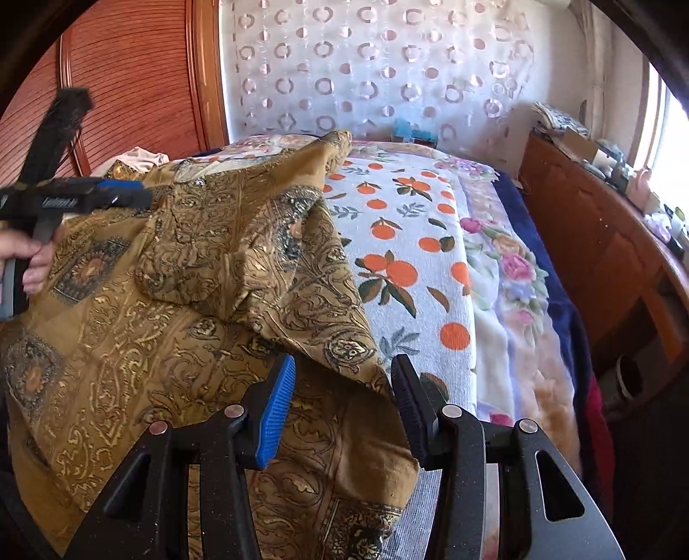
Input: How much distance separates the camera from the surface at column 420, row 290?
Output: Estimated at 21.4 centimetres.
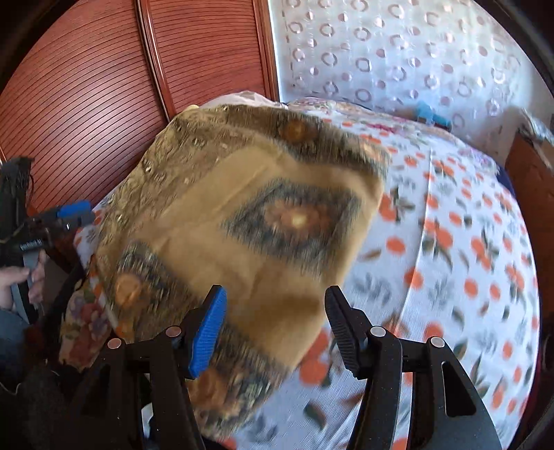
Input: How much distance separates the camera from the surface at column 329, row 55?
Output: Estimated at 135.8 centimetres.
